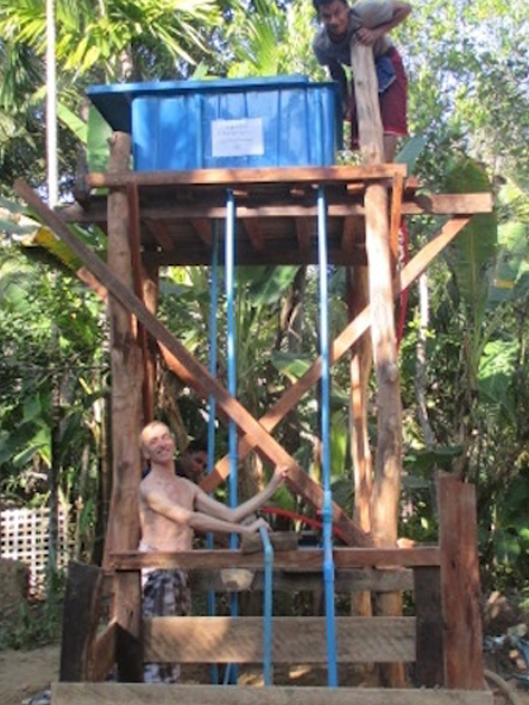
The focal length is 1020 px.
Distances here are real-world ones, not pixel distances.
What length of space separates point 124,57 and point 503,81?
5397 millimetres

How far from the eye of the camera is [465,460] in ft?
31.8

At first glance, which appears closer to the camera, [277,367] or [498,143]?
[277,367]

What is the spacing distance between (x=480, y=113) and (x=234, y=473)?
42.1 ft

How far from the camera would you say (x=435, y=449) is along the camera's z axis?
961cm

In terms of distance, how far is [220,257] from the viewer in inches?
241

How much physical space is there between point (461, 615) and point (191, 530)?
162cm

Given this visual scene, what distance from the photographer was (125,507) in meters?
4.94

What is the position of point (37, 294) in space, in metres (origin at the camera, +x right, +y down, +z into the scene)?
(-2.53, -0.65, 11.36)

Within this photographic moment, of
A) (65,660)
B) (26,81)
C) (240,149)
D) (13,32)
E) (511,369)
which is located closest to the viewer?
(65,660)

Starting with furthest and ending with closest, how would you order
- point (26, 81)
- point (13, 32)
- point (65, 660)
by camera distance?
1. point (26, 81)
2. point (13, 32)
3. point (65, 660)

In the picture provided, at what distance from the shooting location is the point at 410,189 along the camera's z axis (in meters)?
5.44

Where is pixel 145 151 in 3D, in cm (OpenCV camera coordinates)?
(-60, -102, 517)

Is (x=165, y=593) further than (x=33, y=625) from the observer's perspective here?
No

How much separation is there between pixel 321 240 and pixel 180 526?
157cm

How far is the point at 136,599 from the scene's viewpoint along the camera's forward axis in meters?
4.59

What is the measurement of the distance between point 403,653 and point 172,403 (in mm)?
4853

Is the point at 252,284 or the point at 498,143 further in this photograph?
the point at 498,143

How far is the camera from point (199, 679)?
7.85m

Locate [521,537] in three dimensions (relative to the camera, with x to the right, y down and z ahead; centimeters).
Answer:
(264, 191, 1040)

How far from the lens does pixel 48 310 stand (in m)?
10.8

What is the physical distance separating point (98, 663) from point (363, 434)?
2.45m

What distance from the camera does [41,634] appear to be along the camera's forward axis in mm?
9356
